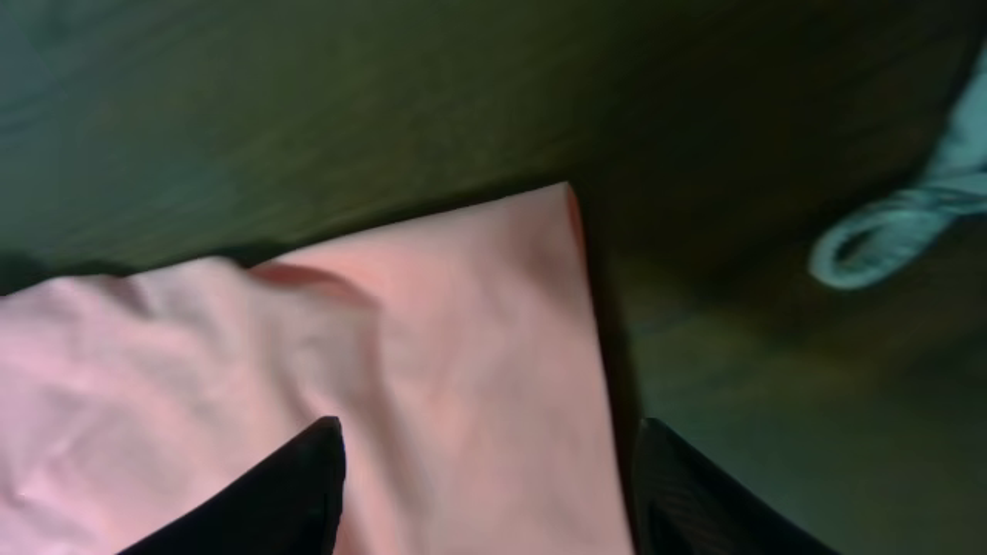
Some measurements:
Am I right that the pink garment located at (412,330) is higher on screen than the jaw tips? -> Yes.
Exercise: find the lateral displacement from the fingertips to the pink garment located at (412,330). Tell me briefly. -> From here, 2.7 centimeters left.
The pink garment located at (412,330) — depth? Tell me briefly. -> 17.5 centimeters, roughly.
